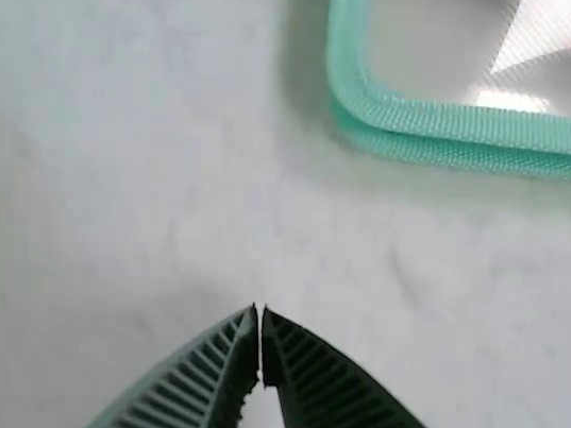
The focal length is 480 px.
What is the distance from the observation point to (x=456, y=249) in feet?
0.562

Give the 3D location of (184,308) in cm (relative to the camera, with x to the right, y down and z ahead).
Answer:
(-3.5, 3.3, 16.6)

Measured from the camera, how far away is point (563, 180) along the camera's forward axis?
0.570 ft

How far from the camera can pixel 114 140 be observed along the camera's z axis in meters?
0.177

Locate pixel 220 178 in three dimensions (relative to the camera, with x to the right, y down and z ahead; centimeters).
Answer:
(-2.4, -1.3, 17.6)

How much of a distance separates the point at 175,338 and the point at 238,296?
0.025 meters

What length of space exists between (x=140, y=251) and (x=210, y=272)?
0.026 m

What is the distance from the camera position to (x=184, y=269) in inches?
6.62

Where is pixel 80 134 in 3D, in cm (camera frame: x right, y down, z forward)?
(-7.5, -2.9, 17.8)

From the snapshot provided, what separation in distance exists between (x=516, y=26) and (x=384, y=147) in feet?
0.231

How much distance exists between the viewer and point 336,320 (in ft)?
0.545

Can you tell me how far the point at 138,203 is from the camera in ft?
0.567

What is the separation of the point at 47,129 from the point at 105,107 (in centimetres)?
2.2

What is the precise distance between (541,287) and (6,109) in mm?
204

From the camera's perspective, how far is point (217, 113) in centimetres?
18.0

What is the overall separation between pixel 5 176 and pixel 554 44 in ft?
0.681

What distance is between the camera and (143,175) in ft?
0.574

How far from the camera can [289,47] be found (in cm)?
18.5
